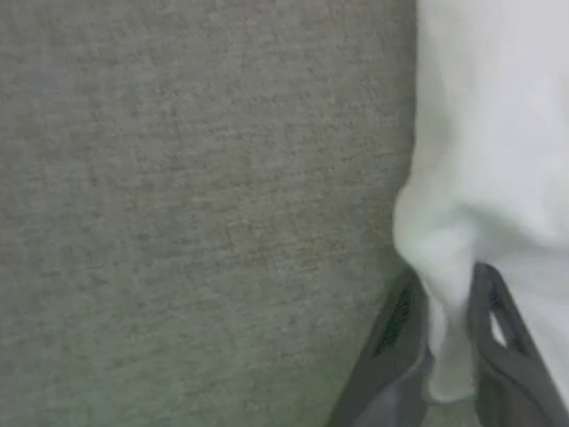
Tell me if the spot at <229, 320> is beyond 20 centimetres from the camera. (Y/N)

N

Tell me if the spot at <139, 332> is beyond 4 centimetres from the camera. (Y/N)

Y

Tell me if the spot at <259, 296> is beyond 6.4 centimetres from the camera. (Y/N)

Y

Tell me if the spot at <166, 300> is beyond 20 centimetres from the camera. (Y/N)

N

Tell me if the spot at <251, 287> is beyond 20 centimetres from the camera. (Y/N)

N

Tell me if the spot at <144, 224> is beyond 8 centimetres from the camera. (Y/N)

Y

